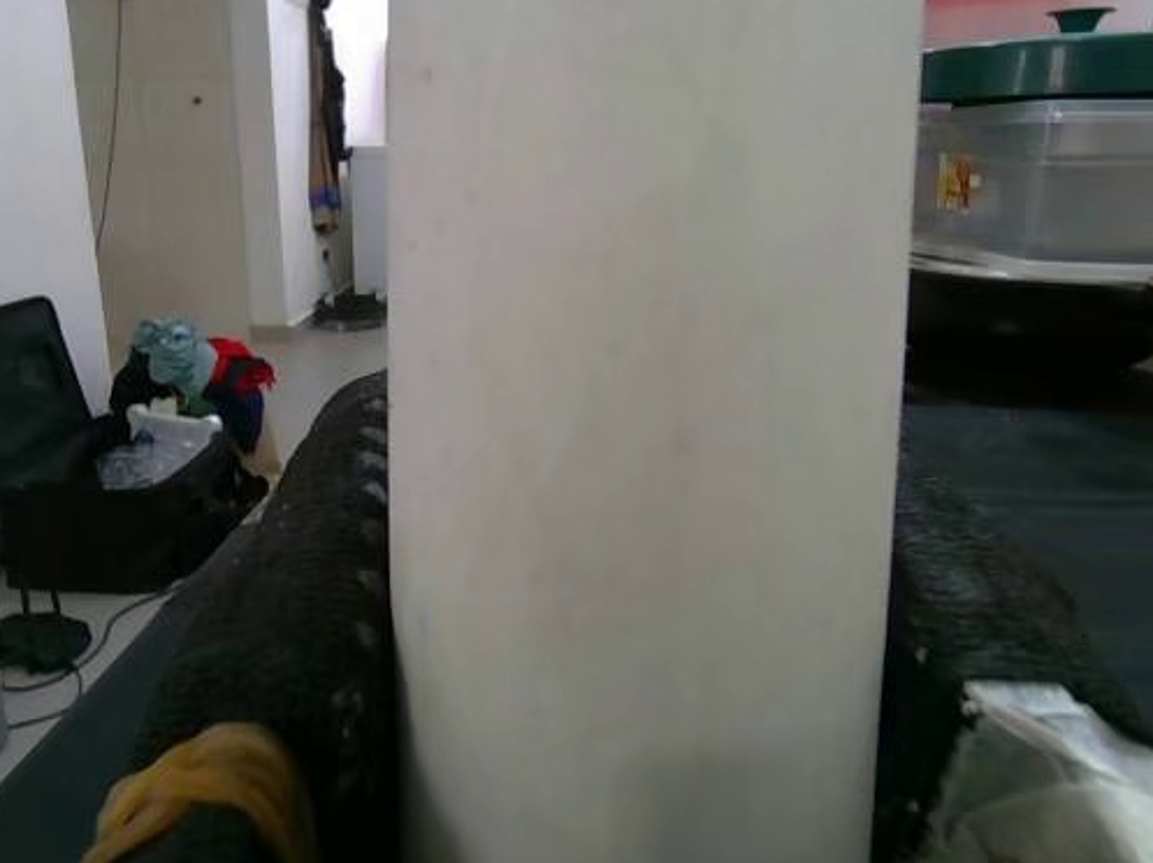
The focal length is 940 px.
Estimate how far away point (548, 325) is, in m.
0.055
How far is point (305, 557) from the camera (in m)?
0.063
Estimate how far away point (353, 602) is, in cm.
6.0
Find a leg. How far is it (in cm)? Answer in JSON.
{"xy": [657, 293], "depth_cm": 5.4}
